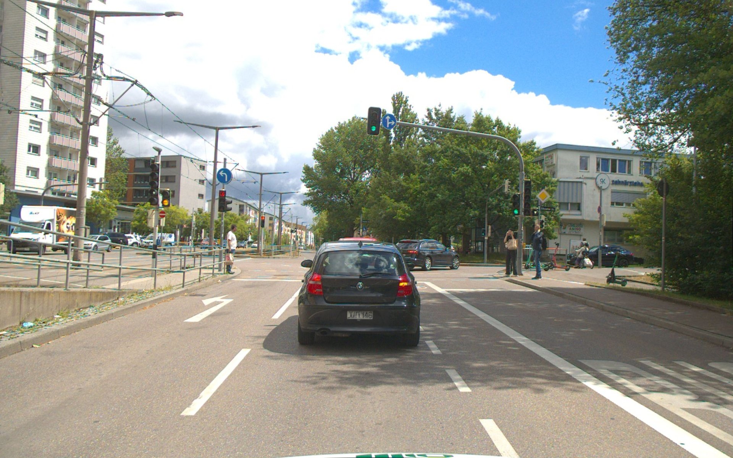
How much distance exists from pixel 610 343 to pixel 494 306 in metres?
4.58

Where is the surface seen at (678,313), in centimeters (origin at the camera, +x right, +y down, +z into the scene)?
(602, 165, 1211)

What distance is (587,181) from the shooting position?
2294 inches

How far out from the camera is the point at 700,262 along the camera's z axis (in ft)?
56.4

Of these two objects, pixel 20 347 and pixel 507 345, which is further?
pixel 507 345

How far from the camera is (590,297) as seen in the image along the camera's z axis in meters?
15.2

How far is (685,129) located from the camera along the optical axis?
12.8m

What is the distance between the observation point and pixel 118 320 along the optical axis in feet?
35.6

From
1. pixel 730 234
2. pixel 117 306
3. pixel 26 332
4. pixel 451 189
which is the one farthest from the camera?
pixel 451 189

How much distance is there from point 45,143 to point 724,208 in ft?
263

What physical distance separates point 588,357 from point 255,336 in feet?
15.5

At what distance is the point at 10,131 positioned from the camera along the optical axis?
244 feet

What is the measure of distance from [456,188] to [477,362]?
158 ft

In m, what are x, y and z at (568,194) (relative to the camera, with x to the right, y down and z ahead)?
(18.26, -2.73, 57.41)

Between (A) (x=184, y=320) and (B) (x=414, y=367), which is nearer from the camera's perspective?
(B) (x=414, y=367)

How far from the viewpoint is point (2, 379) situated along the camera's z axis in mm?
6373

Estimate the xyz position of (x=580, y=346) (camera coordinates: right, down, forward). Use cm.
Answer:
(303, 168, 896)

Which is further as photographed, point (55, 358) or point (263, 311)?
point (263, 311)

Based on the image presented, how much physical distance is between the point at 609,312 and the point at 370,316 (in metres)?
7.29

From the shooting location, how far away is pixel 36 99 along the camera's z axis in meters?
76.5

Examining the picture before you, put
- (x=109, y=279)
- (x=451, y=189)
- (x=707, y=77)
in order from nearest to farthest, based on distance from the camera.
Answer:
(x=707, y=77) < (x=109, y=279) < (x=451, y=189)

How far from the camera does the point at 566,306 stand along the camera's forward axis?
14.0 meters

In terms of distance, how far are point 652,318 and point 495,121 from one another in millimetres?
45380
